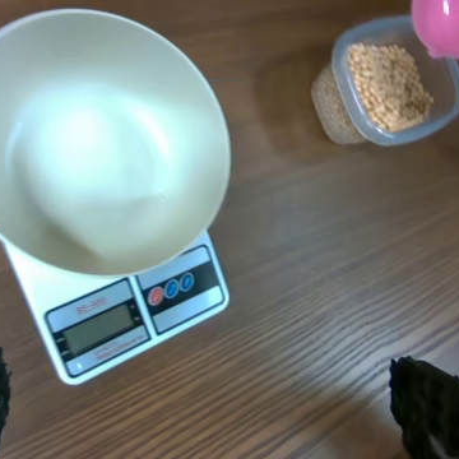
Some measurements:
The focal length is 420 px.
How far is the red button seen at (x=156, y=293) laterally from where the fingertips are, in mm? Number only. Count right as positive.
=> -44
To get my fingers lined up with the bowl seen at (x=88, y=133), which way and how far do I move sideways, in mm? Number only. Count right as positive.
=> -91
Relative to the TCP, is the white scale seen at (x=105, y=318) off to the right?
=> no
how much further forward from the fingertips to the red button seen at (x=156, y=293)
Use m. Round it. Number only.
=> 0.21
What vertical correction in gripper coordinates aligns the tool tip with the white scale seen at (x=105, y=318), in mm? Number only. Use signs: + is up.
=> -128
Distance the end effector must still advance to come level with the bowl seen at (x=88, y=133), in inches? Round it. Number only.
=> 9
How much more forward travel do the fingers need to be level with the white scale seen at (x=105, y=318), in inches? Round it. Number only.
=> 7
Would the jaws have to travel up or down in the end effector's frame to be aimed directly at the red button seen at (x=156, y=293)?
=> down
